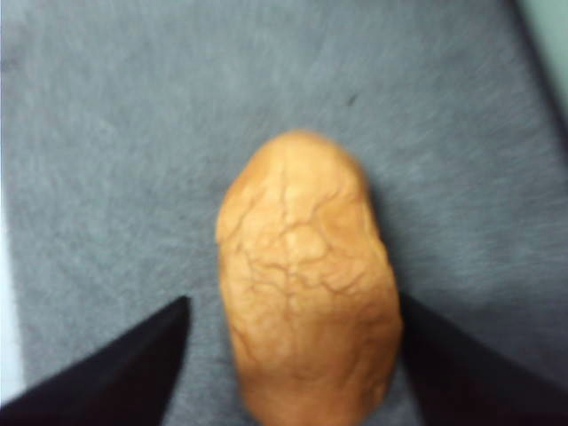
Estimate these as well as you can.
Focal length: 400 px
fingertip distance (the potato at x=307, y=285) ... 21 mm
